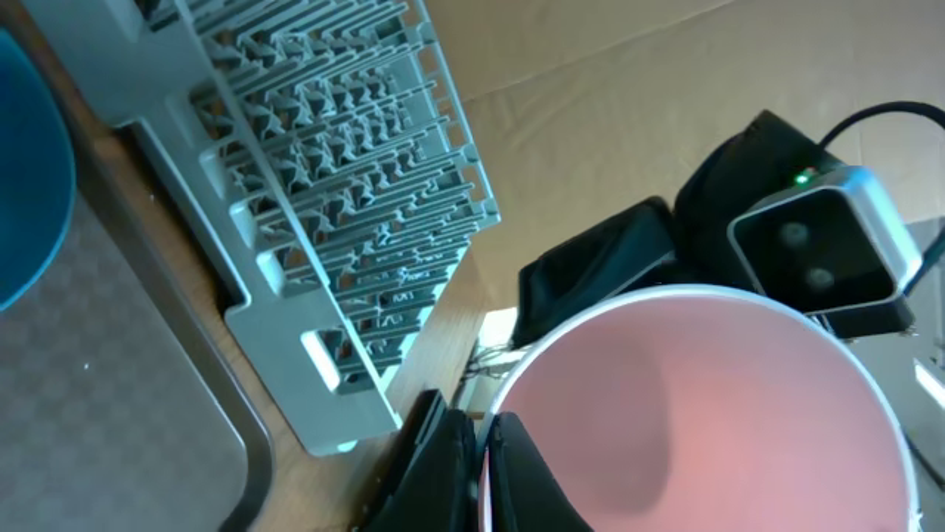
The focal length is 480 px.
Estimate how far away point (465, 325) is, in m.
0.860
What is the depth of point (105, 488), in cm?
27.8
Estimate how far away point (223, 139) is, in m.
0.318
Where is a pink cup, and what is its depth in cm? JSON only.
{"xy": [703, 411], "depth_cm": 12.6}
